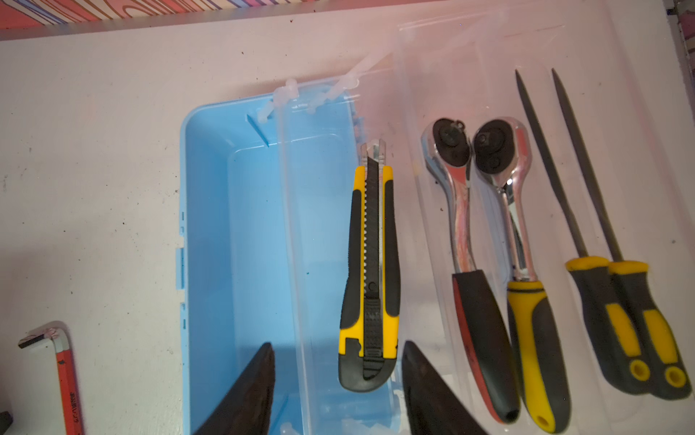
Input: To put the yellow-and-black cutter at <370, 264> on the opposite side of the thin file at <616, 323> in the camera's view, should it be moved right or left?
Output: Right.
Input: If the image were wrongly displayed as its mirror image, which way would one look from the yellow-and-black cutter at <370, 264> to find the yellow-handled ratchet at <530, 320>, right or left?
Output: Left.
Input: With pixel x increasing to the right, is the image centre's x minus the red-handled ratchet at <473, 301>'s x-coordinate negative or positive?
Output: Negative.
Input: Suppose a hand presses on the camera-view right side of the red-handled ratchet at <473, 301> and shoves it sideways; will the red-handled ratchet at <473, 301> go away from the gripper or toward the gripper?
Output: Toward the gripper.
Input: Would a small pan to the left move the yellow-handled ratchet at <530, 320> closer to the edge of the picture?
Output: Yes.
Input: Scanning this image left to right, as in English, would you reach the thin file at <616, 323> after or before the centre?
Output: After.
